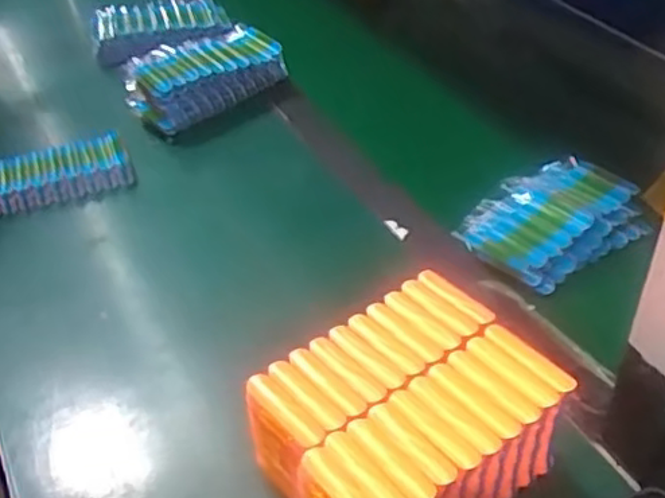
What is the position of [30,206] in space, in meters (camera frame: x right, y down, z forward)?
(-0.282, -0.040, 0.759)

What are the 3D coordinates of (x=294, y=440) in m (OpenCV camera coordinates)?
(-0.021, 0.108, 0.447)

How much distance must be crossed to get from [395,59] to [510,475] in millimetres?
862

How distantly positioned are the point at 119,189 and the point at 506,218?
0.368 metres

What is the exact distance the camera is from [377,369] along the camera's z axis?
1.577ft

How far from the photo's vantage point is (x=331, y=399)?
1.513ft

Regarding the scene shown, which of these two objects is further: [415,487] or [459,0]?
[459,0]

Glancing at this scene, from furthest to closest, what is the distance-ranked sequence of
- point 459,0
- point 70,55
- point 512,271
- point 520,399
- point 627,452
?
1. point 459,0
2. point 70,55
3. point 512,271
4. point 627,452
5. point 520,399

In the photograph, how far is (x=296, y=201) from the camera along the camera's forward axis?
0.778m

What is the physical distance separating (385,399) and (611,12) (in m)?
0.839

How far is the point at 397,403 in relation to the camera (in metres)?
0.456

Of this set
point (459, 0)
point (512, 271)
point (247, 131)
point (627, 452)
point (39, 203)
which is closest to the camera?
point (627, 452)

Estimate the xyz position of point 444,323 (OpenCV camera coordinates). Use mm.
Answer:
(72, 48, 503)

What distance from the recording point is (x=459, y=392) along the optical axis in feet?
1.507

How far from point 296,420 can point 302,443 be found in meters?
0.014

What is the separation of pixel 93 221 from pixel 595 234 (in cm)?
46.5

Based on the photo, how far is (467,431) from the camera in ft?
1.420

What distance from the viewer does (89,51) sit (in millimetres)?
986

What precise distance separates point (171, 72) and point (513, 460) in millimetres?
557

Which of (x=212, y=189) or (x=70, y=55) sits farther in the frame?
(x=70, y=55)

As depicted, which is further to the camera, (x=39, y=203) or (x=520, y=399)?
(x=39, y=203)

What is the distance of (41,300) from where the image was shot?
31.14 inches

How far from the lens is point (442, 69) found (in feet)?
3.986
